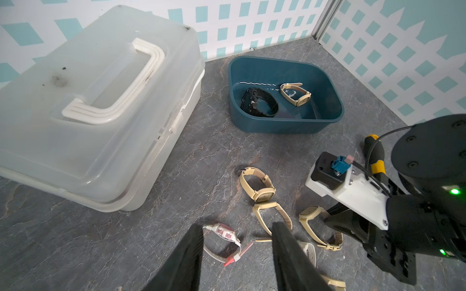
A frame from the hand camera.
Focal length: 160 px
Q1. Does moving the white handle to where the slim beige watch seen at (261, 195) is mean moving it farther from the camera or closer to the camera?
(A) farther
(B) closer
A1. A

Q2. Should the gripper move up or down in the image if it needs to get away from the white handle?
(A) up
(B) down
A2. B

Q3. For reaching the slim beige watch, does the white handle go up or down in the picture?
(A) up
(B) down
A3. B

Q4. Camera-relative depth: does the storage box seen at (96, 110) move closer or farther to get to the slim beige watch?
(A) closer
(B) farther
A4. B

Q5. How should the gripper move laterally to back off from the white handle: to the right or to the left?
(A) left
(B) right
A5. B

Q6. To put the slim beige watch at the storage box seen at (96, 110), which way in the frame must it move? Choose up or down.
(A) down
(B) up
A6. B

